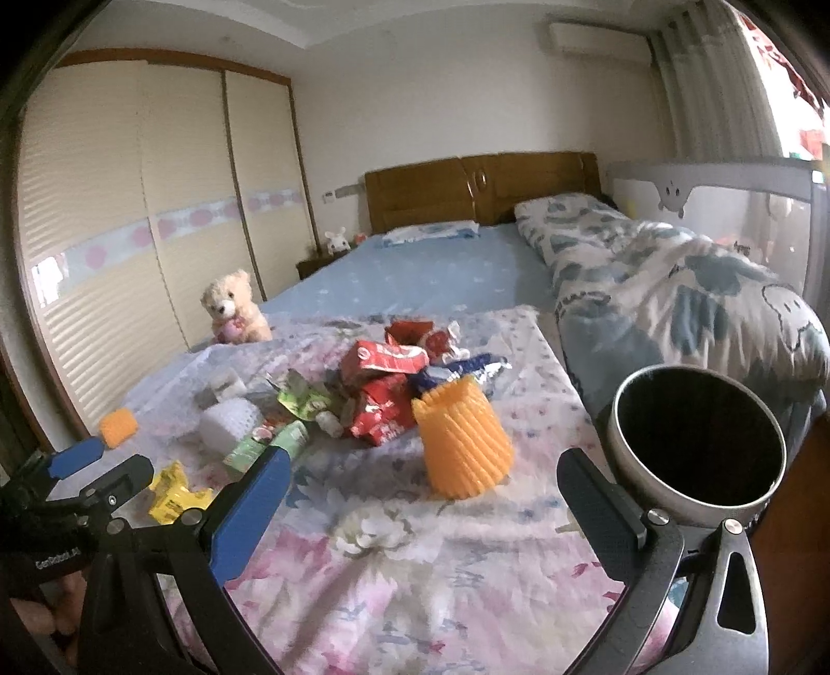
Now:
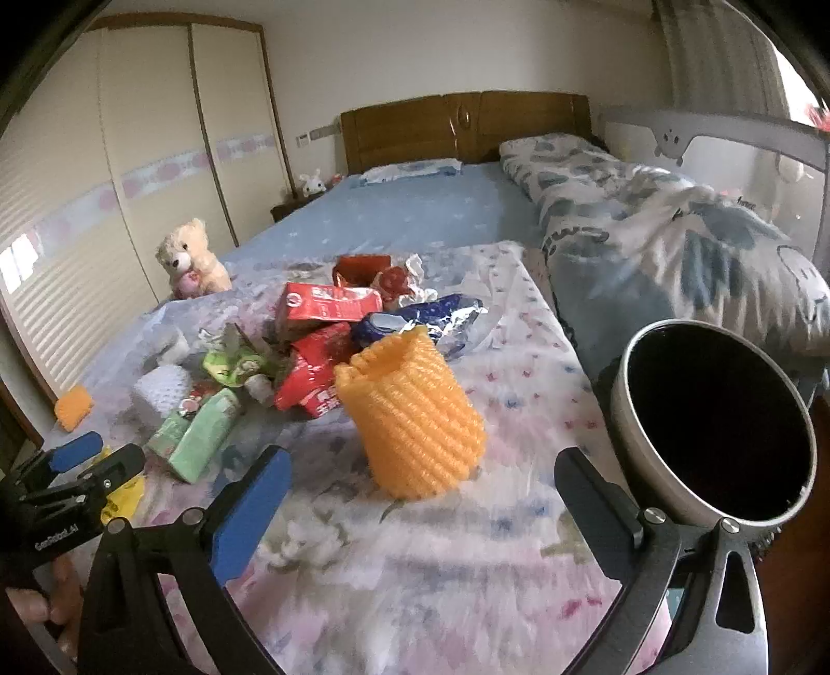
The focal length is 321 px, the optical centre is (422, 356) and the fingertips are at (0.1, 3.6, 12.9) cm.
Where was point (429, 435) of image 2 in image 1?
[478, 448]
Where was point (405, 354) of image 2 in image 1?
[462, 392]
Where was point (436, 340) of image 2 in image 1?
[478, 385]
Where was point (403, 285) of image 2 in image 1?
[445, 345]
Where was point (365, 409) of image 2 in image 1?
[437, 426]
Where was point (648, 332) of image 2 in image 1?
[637, 376]
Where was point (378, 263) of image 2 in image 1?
[423, 327]
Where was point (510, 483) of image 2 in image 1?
[531, 486]
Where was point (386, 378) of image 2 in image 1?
[454, 405]
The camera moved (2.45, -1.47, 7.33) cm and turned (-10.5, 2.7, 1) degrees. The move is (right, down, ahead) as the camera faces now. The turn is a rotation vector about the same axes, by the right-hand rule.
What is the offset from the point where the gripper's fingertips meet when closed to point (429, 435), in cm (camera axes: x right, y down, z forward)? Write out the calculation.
Same point in image 1: (478, 448)
Lens distortion: small
Without the rotation = (478, 448) rotated by (10.5, -2.7, -1) degrees = (462, 386)
Shift in y = 386 − 435 = -49 px
Pixels from centre = 386 − 356 = 30 px
Depth = (focal length × move down − pixels from centre × move ahead) ÷ shift = (321 × (-1.47) − 30 × 7.33) ÷ (-49) = (-471.87 − 219.9) ÷ (-49) = -691.77 ÷ (-49) = 14.1 cm
Right of the camera = (x − centre x) × depth ÷ focal length = (429 − 422) × 14.1 ÷ 321 = 0.3 cm
Down from the camera = (y − centre y) × depth ÷ focal length = (435 − 356) × 14.1 ÷ 321 = 3.5 cm
From the fingertips = (right, down, depth) − fingertips = (0.3, 3.5, 14.1) − (0.1, 3.6, 12.9) = (0.2, -0.1, 1.2) cm
Between the fingers? maybe
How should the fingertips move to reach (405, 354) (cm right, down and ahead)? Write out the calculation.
Same point in image 1: (462, 392)
Lens distortion: small
Without the rotation = (462, 392) rotated by (10.5, -2.7, -1) degrees = (447, 332)
Shift in x = 447 − 405 = 42 px
Pixels from centre = 447 − 422 = 25 px
Depth = (focal length × move right − pixels from centre × move ahead) ÷ shift = (321 × 2.45 − 25 × 7.33) ÷ 42 = (786.45 − 183.25) ÷ 42 = 603.2 ÷ 42 = 14.4 cm
Right of the camera = (x − centre x) × depth ÷ focal length = (405 − 422) × 14.4 ÷ 321 = -0.8 cm
Down from the camera = (y − centre y) × depth ÷ focal length = (354 − 356) × 14.4 ÷ 321 = -0.1 cm
From the fingertips = (right, down, depth) − fingertips = (-0.8, -0.1, 14.4) − (0.1, 3.6, 12.9) = (-0.9, -3.7, 1.5) cm
Between the fingers? no
